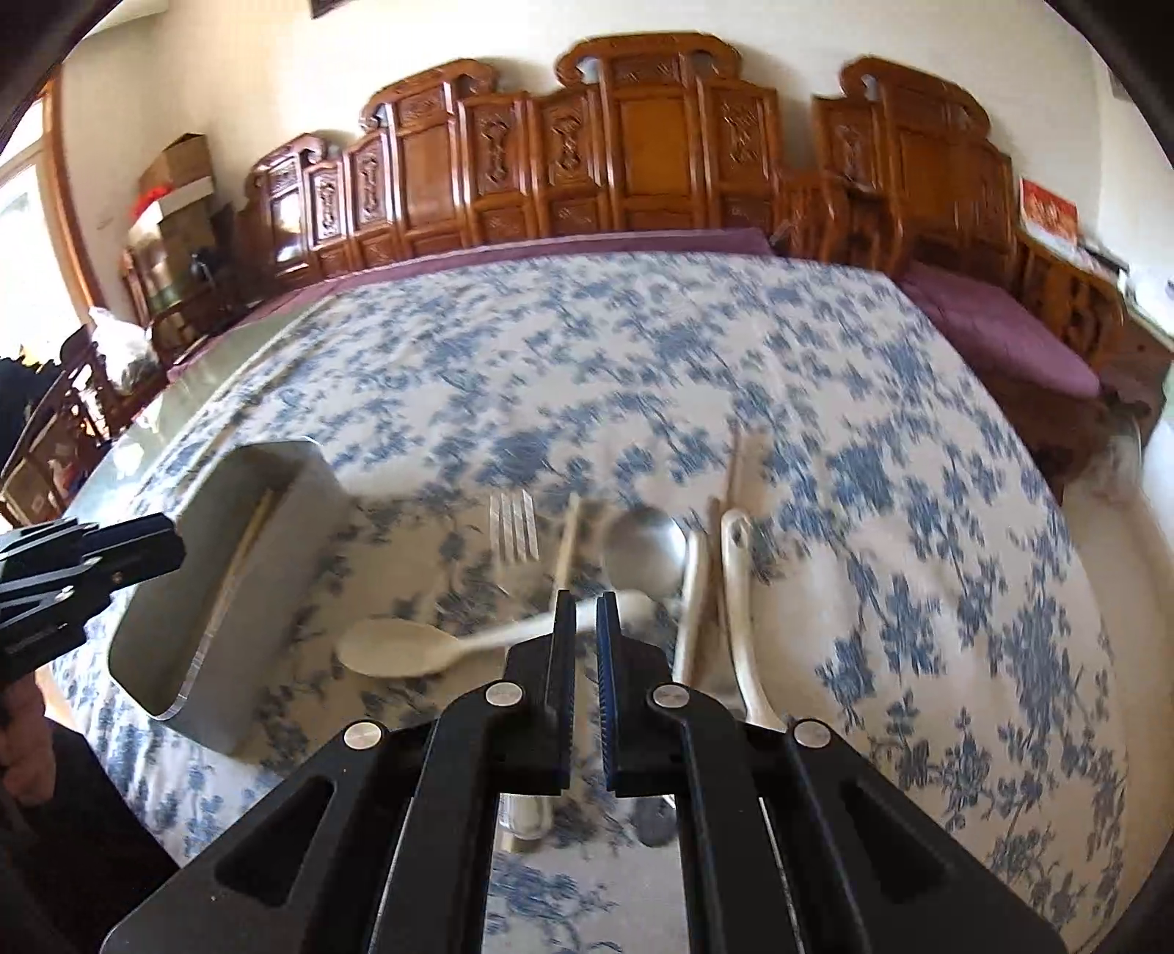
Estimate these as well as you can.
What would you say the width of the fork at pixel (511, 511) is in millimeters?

Looks like 28 mm.

